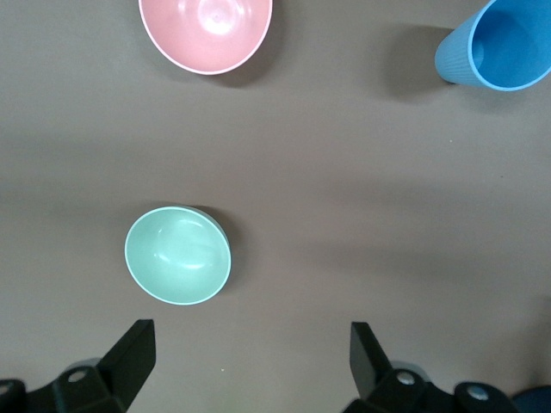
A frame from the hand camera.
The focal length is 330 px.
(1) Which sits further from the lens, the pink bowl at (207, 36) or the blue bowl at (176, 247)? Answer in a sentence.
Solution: Of the blue bowl at (176, 247) and the pink bowl at (207, 36), the camera is farther from the blue bowl.
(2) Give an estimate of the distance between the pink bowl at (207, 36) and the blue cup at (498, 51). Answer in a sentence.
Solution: The estimated distance from the blue cup at (498, 51) to the pink bowl at (207, 36) is 32.1 cm.
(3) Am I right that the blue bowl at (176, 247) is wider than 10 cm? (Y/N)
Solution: Y
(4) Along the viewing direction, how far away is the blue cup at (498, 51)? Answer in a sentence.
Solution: In this image, the depth of the blue cup at (498, 51) is roughly 35.8 cm.
